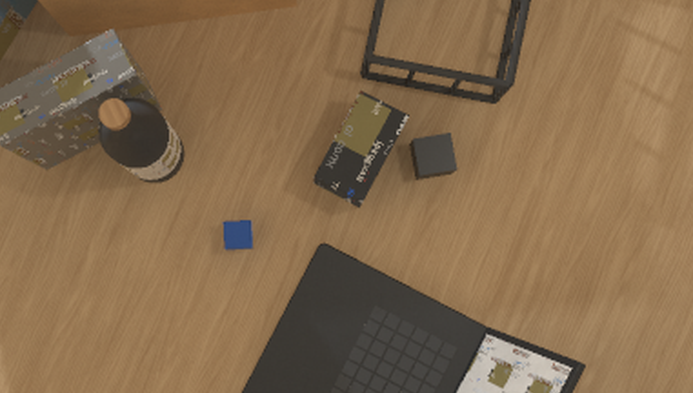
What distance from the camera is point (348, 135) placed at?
129.7 centimetres

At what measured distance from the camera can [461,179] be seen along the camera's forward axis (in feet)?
4.52

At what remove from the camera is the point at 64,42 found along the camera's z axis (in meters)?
1.38

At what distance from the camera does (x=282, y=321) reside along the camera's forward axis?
1.34 meters

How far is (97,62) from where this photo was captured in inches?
45.67

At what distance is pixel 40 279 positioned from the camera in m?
1.35

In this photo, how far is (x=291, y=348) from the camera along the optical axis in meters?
1.34

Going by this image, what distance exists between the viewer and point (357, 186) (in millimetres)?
1292
